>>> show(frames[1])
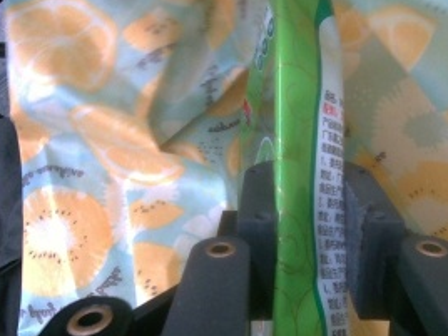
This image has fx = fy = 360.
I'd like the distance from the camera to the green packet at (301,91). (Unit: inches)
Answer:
3.2 inches.
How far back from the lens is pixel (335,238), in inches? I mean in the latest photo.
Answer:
3.1 inches.
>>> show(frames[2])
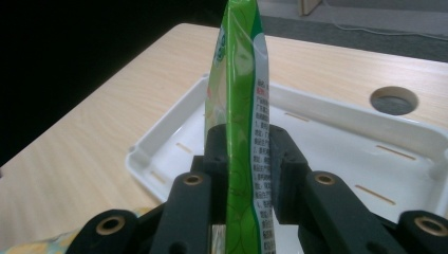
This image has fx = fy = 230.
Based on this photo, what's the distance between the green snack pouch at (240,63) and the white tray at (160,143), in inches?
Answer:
11.2 inches.
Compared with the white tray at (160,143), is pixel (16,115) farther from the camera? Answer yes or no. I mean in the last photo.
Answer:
Yes.
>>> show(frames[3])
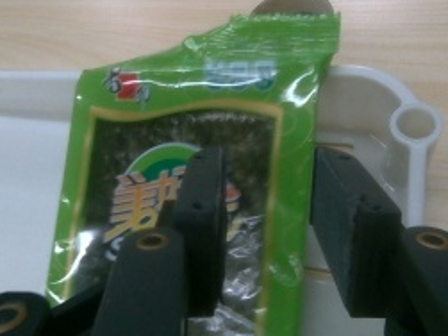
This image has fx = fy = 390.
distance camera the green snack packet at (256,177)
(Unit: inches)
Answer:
5.4 inches.
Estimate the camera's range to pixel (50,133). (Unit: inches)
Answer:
9.1 inches.
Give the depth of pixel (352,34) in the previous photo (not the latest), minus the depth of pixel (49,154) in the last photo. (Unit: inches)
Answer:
43.0 inches.
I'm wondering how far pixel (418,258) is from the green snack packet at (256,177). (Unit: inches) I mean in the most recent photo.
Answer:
3.0 inches.
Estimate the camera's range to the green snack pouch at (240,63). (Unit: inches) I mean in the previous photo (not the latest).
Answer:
3.4 inches.
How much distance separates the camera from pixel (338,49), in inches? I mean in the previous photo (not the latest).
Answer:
14.4 inches.
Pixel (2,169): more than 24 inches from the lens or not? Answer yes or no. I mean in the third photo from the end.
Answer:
No.
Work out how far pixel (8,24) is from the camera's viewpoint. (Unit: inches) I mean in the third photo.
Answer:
11.7 inches.
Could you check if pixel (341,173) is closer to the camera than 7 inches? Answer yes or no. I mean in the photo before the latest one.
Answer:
No.
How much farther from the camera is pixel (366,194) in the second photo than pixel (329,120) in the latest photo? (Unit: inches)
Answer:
2.1 inches.
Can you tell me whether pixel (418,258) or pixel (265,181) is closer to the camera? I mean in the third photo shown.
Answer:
Pixel (418,258).
